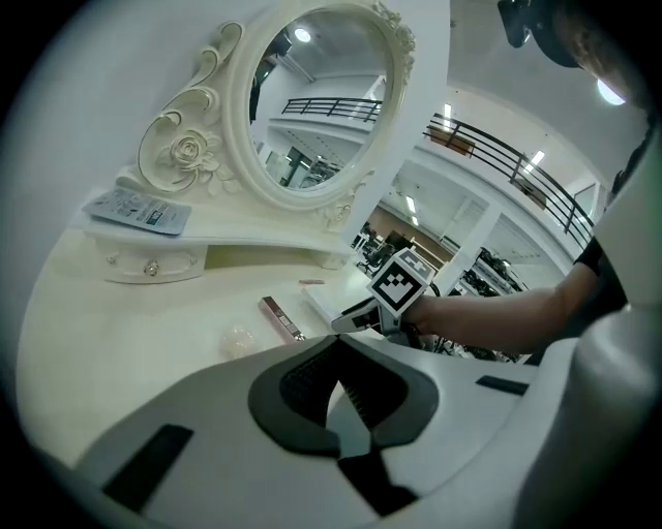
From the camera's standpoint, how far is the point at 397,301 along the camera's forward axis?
0.205 metres

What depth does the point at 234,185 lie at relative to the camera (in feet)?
0.924

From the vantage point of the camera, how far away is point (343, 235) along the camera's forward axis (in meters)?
0.753

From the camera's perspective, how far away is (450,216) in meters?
3.333

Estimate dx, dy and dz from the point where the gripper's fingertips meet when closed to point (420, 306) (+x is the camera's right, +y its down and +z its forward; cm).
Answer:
(11.7, 1.0, 9.0)

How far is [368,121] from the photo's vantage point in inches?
120.06

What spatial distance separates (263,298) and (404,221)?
15.692ft

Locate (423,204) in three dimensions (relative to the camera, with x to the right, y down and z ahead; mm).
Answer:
(2493, -1583, 3772)

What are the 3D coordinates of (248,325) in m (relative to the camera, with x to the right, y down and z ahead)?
(-0.132, 0.102, 0.220)

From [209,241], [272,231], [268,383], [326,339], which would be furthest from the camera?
[272,231]

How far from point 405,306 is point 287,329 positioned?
0.185 meters

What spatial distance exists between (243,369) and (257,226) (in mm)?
326

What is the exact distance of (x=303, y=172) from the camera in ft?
13.206

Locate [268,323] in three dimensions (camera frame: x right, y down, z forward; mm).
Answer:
(-109, 106, 246)

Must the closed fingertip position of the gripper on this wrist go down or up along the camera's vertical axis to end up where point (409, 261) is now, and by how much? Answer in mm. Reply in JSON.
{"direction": "up", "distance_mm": 53}

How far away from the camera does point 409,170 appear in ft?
9.083

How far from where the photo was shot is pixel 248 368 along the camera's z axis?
2.45 inches

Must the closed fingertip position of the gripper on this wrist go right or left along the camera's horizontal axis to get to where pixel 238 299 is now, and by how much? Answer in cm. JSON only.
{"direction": "left", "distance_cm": 17.5}

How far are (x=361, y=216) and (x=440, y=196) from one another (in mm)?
3276

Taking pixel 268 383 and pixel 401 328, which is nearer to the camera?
pixel 268 383

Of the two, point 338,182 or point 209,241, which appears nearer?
point 209,241

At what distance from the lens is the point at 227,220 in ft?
0.898

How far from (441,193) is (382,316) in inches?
145.13

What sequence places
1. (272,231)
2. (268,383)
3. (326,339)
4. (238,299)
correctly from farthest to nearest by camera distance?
1. (272,231)
2. (238,299)
3. (326,339)
4. (268,383)

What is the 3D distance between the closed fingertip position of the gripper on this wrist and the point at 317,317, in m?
0.233

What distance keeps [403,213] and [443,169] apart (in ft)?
7.044

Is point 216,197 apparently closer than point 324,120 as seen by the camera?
Yes
